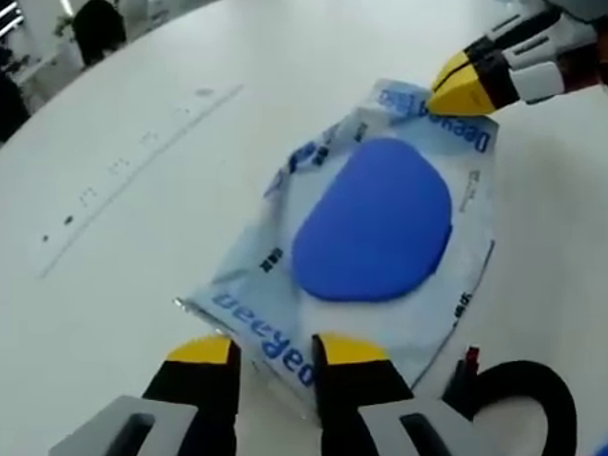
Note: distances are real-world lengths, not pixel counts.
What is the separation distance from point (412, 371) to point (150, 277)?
153 millimetres

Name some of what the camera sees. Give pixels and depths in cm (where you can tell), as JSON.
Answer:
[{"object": "round white table", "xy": [90, 302], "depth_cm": 14.5}, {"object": "clear plastic package", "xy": [364, 256]}, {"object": "long white power strip", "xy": [119, 167], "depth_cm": 22.0}, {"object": "coiled black cable", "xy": [559, 416]}]

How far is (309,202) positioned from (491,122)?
0.466 ft

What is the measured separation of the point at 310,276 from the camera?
13.6 centimetres

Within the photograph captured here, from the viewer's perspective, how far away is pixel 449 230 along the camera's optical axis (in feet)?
0.457

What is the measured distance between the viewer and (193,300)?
0.113 m

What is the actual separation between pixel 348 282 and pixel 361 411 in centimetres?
7.4

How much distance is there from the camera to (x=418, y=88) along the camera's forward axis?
17.3 cm

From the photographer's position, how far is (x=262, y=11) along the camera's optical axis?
499 millimetres

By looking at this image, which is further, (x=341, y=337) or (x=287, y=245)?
(x=287, y=245)

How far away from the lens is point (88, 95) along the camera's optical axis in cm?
36.9

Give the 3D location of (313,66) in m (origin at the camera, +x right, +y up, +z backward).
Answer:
(0.014, 0.183, -0.286)

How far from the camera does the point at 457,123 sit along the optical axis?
6.54 inches

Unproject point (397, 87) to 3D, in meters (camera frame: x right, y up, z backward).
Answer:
(0.071, 0.100, -0.181)

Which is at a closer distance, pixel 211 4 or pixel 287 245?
pixel 287 245

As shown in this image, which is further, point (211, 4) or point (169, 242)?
point (211, 4)

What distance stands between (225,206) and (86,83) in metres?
0.575

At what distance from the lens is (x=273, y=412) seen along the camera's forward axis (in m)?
0.110
